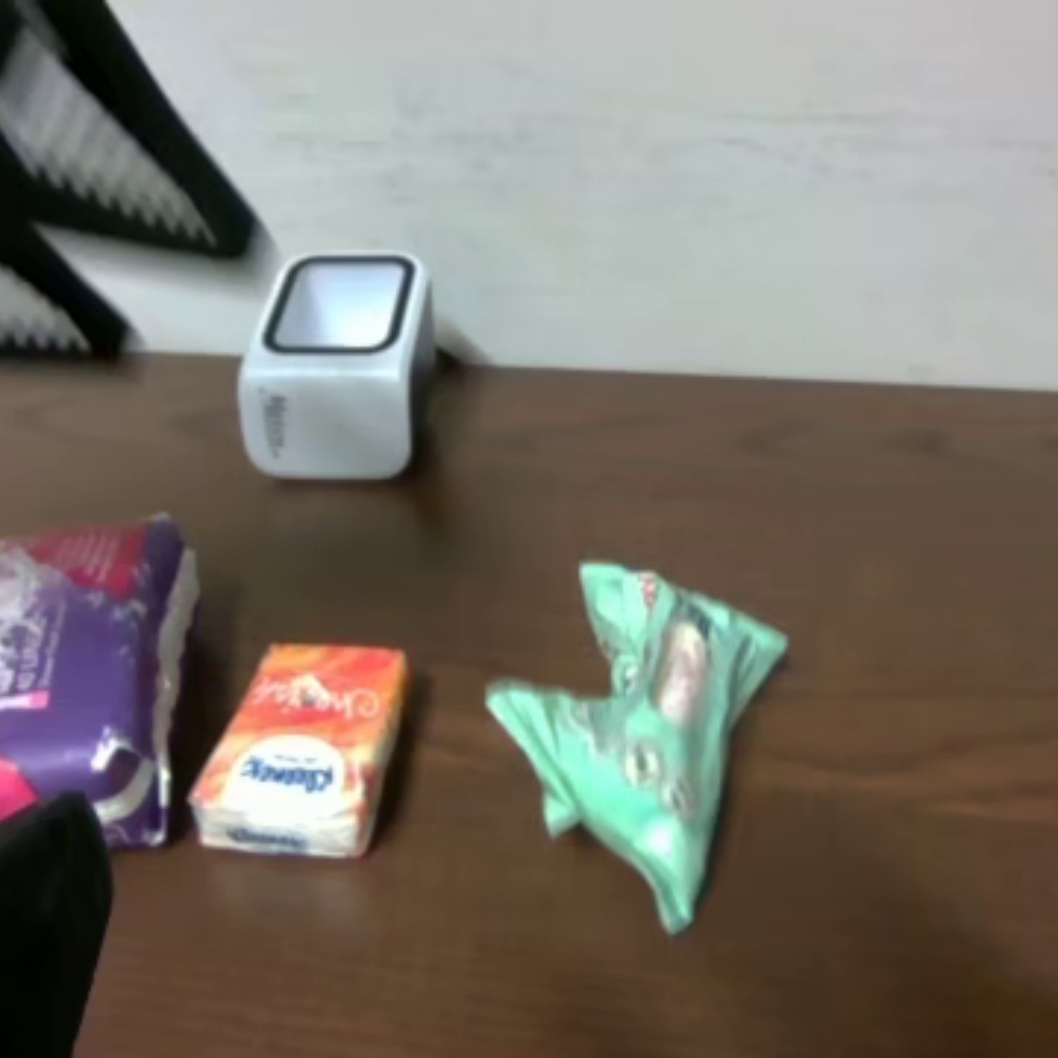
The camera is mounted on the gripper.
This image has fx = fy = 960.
> Give your best guess for how wide the orange packet located at (289, 789) is. Give it in inches.
Around 2.0 in, I'd say.
